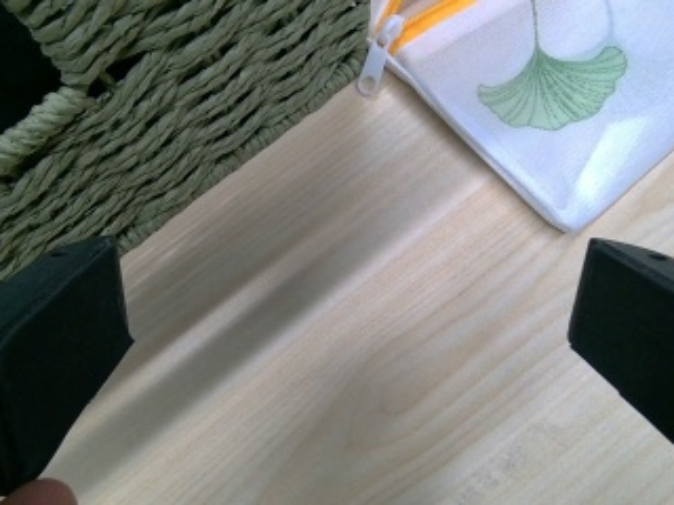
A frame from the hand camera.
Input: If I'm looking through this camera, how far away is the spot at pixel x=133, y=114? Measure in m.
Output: 0.111 m
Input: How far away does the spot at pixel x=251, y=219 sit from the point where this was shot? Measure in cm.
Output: 16.2 cm
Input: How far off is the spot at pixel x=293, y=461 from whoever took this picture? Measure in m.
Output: 0.141 m
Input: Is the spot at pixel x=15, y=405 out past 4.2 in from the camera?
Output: No
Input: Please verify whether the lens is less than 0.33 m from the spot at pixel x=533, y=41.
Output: Yes
